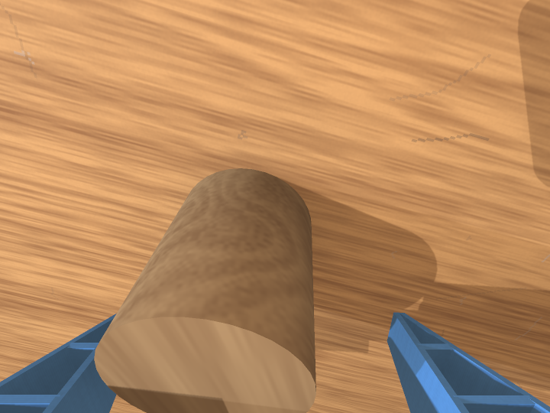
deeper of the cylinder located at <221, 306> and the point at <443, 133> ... point at <443, 133>
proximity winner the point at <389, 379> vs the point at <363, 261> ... point at <363, 261>
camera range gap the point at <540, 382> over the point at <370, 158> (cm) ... 5.6
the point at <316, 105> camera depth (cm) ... 8.1
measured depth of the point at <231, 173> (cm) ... 9.1
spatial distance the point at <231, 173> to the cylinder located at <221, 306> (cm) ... 4.8
